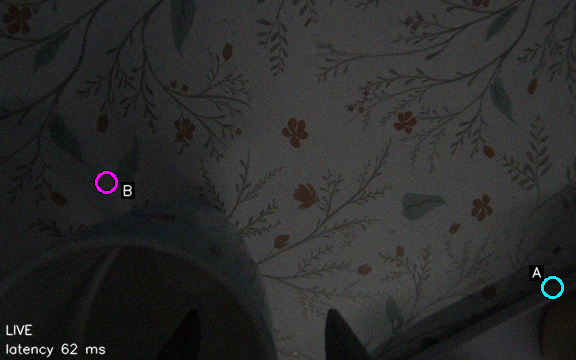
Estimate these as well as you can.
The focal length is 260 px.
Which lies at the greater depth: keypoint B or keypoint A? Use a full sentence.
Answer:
Comparing how far keypoint B and keypoint A are from the camera, the farther is keypoint A.
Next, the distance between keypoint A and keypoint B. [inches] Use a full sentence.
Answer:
The direct distance between keypoint A and keypoint B works out to 12.2 in.
